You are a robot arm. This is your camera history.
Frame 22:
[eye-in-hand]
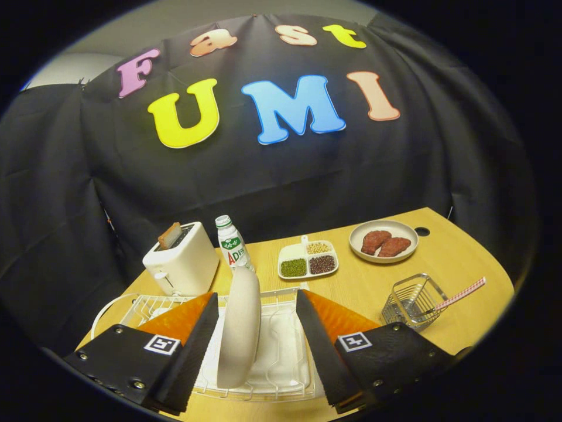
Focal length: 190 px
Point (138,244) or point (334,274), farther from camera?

Point (138,244)

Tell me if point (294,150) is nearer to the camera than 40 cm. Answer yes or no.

No

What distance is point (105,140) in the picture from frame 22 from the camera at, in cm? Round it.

52 cm

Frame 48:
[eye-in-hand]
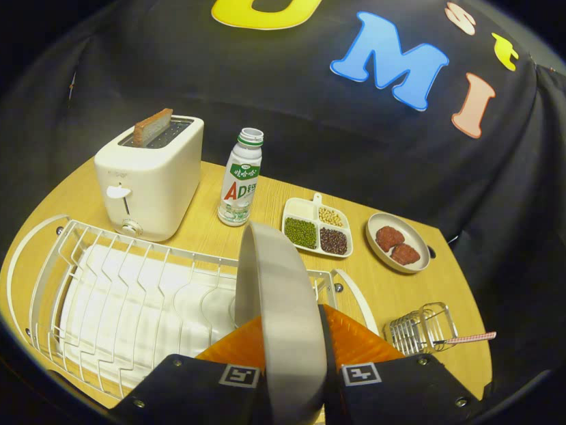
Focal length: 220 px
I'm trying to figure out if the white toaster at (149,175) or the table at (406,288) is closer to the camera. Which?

The white toaster

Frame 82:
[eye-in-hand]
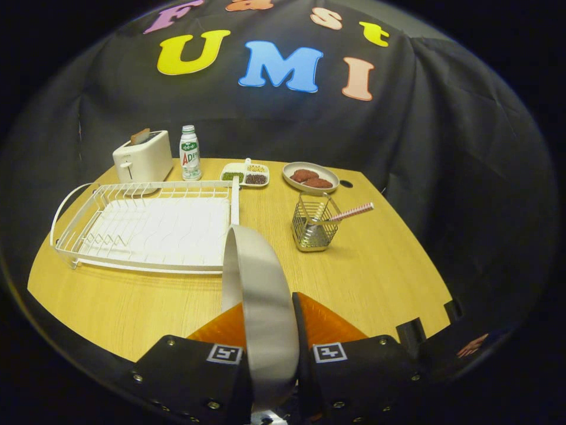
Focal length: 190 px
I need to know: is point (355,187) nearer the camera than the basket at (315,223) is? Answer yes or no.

No

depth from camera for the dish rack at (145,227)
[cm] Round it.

34 cm

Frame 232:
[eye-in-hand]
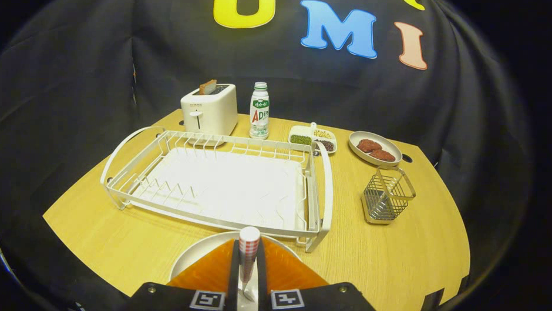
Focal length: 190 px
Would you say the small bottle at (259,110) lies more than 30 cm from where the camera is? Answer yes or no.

Yes

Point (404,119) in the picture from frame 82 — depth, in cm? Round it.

79 cm

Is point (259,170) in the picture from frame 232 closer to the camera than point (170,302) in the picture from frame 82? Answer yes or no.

No

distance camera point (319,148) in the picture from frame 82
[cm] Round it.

88 cm

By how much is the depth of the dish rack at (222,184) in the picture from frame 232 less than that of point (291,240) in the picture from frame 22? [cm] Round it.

19 cm

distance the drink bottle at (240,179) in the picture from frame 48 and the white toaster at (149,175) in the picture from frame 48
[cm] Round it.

13 cm

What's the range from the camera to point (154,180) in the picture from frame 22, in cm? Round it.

62 cm

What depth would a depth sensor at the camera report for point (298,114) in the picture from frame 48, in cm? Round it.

55 cm

